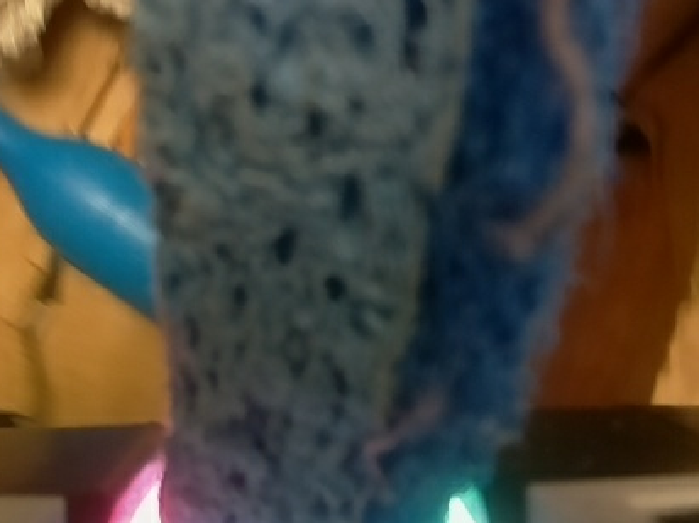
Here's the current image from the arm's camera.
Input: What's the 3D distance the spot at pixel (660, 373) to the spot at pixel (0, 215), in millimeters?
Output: 176 mm
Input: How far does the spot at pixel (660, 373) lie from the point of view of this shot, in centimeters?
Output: 8.9 cm
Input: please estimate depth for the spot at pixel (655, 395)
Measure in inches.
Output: 3.5 in
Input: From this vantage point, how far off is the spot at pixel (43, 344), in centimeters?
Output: 16.7 cm
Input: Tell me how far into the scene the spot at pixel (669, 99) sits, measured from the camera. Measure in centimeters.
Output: 11.2 cm
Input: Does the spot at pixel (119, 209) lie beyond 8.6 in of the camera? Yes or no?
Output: No
